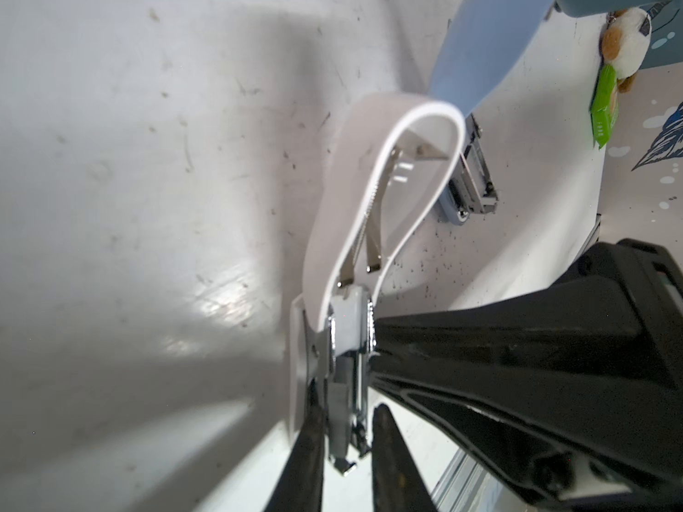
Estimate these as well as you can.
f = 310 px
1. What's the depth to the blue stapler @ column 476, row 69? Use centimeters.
The depth is 7.8 centimeters.
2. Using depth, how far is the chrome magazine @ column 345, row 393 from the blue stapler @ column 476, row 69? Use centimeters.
Best guess: 9.4 centimeters.
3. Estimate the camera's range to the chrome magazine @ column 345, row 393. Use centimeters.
That's 9.9 centimeters.
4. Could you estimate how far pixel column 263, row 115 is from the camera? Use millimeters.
About 75 millimeters from the camera.
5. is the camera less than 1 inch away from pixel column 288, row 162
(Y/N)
N
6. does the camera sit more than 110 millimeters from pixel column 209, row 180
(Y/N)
N
